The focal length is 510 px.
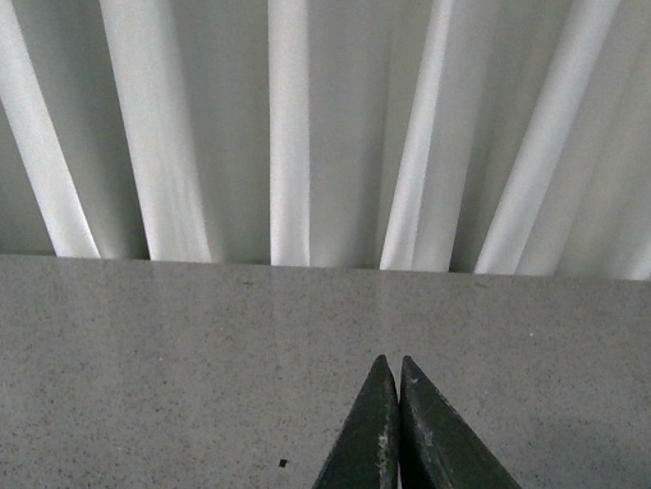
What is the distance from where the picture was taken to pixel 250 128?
22.96 inches

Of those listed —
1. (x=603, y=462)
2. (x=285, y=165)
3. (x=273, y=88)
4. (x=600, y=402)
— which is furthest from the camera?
(x=285, y=165)

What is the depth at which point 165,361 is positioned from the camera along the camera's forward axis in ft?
1.618

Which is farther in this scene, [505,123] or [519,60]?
[505,123]

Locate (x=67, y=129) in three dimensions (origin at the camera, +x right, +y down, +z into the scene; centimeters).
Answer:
(-27.3, -12.1, 55.0)

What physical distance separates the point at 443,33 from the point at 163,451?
1.397 feet

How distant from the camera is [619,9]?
1.498ft

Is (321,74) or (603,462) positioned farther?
(321,74)

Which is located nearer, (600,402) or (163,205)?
(600,402)

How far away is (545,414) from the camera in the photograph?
44.1 centimetres

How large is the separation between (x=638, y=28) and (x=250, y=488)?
0.532 metres

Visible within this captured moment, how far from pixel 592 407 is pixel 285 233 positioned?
0.371 m

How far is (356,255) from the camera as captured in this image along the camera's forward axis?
653 millimetres

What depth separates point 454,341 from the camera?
0.524 metres

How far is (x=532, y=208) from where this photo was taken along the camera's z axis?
567 millimetres

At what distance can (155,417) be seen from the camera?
0.432 m

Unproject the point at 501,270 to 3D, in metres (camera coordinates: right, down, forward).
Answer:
(0.220, 0.033, 0.628)

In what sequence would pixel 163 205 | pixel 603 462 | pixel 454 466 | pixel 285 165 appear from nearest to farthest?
1. pixel 454 466
2. pixel 603 462
3. pixel 285 165
4. pixel 163 205

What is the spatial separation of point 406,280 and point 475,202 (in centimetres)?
12.5

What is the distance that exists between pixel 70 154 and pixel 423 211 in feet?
1.291

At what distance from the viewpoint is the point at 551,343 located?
52.2cm

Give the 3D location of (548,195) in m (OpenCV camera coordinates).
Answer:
(0.251, -0.055, 0.570)

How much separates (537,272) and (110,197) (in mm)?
533
